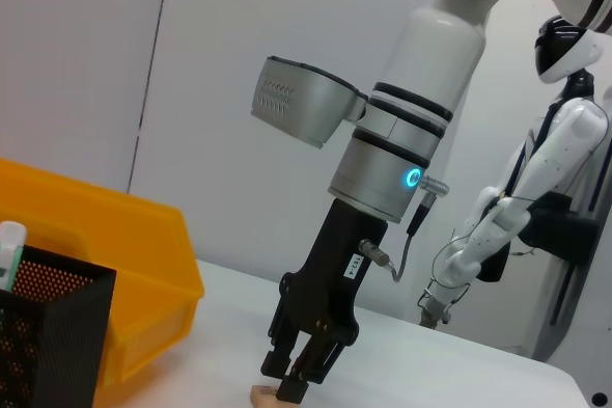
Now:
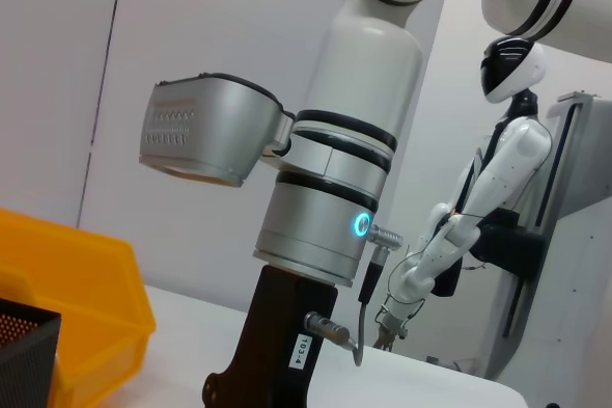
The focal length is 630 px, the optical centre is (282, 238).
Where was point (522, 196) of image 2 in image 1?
[575, 180]
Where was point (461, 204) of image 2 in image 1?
[510, 187]
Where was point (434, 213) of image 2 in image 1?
[481, 197]
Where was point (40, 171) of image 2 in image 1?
[92, 143]
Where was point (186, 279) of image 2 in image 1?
[231, 253]
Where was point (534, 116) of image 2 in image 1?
[590, 97]
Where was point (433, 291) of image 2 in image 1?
[478, 276]
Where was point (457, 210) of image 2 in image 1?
[507, 193]
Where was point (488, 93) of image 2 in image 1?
[541, 73]
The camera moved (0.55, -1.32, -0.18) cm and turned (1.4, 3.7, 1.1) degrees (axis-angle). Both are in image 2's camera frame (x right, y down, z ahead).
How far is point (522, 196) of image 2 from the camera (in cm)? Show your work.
In image 1: (575, 180)
Lens distortion: small
With the camera's turn undone = (575, 180) rotated by (-1.4, -3.7, -1.1) degrees = (525, 192)
Shift in y = 192 - 196 = -4 px, too small to triangulate
Estimated depth ≈ 198.0 cm
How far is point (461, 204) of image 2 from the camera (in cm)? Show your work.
In image 1: (510, 187)
Lens distortion: small
With the camera's turn undone = (510, 187) rotated by (-1.4, -3.7, -1.1) degrees = (464, 199)
Shift in y = 199 - 204 = -5 px, too small to triangulate
Estimated depth ≈ 198.9 cm
